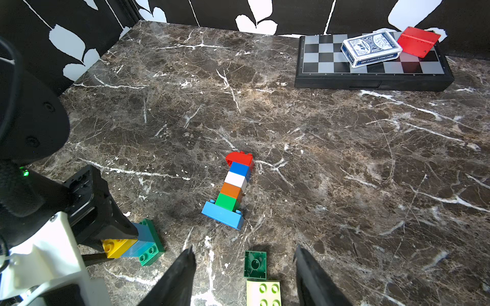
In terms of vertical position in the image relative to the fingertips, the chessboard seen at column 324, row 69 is further up.
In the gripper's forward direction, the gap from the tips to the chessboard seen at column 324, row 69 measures 35.7 centimetres.
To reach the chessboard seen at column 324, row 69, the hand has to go right.
